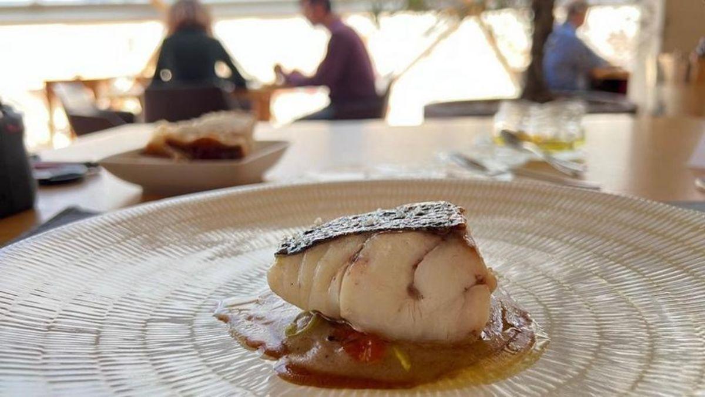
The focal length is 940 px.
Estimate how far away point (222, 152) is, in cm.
83.8
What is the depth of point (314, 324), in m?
0.56
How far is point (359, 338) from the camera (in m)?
0.55
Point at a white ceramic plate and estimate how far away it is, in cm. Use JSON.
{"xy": [193, 170], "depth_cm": 80.5}
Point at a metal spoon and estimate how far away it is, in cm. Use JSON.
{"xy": [543, 154], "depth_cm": 89.2}
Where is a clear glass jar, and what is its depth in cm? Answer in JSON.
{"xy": [543, 122], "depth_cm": 97.0}
